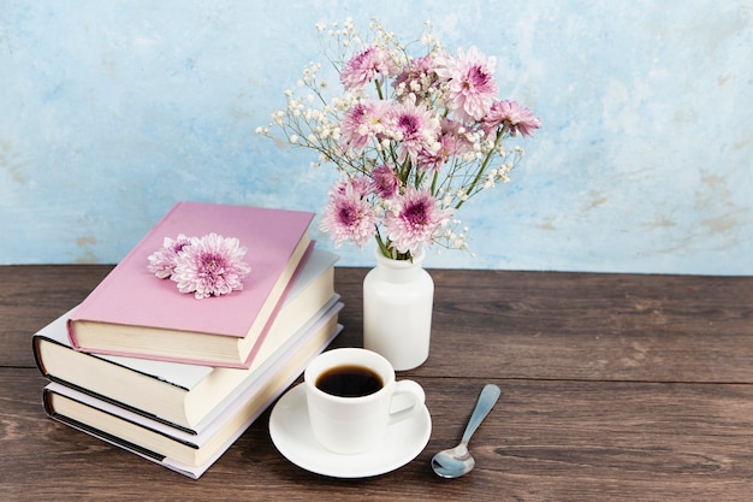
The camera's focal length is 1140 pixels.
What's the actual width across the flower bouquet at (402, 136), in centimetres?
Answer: About 18.5 cm.
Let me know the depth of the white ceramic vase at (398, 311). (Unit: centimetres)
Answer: About 96.7 cm.
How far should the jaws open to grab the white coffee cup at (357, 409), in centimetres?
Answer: About 8.1 cm.
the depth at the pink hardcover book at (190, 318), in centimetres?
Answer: About 87.1 cm.
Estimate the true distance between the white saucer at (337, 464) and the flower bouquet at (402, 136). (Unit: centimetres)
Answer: About 25.5 cm.
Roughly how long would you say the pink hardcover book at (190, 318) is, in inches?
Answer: About 7.9 in.
